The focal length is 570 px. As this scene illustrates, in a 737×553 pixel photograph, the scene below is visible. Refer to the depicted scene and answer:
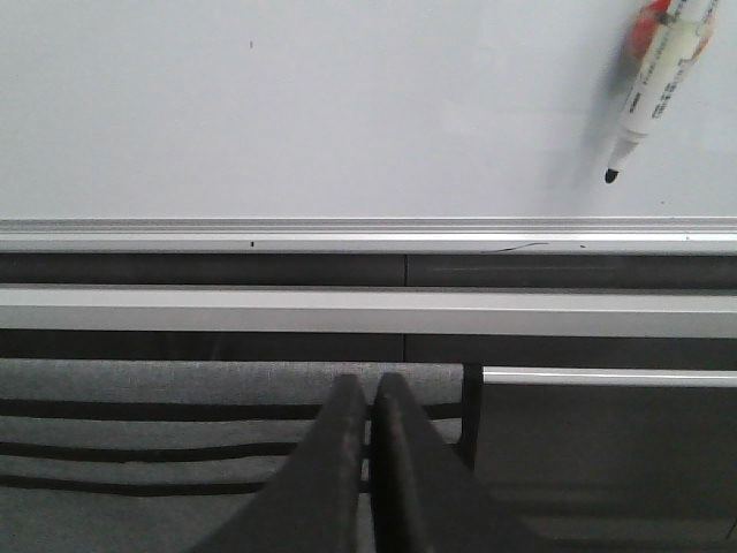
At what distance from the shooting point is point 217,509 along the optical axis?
42.8 centimetres

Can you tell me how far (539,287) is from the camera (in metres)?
0.316

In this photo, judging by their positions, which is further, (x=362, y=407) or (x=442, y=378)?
(x=442, y=378)

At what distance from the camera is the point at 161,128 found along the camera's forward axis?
0.889 feet

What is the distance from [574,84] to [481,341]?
0.508 ft

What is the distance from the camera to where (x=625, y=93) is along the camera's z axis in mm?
246

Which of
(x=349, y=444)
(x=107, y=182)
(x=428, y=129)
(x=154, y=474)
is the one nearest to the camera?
(x=349, y=444)

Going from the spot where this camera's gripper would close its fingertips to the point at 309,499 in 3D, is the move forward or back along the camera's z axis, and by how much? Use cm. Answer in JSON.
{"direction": "back", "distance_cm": 4.6}

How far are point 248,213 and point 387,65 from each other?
103 mm

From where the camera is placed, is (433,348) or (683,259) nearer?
(683,259)

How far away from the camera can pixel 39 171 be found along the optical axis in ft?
0.945

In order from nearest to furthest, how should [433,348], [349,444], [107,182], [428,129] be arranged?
[349,444], [428,129], [107,182], [433,348]

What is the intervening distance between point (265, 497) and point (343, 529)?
12 mm

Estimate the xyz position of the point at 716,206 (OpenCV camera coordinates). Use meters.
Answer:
(0.164, -0.022, 0.271)

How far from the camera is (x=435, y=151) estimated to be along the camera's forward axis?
0.871ft

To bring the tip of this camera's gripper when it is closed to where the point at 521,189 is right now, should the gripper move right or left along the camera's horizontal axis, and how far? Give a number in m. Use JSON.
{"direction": "right", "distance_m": 0.073}

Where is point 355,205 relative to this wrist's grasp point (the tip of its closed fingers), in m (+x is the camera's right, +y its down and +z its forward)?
(-0.007, -0.057, 0.168)

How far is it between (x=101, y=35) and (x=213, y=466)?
0.283 meters

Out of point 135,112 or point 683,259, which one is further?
point 683,259

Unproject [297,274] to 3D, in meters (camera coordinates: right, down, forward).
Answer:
(-0.040, 0.012, 0.318)

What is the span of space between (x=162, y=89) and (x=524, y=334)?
22.6cm

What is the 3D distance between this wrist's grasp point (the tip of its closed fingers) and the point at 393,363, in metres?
0.234

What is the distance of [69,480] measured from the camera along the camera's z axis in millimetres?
410

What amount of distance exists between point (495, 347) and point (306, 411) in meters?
0.127

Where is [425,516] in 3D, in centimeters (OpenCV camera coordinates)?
(0.7, 3.1, 6.7)

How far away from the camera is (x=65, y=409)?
14.54 inches

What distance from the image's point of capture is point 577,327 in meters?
0.314
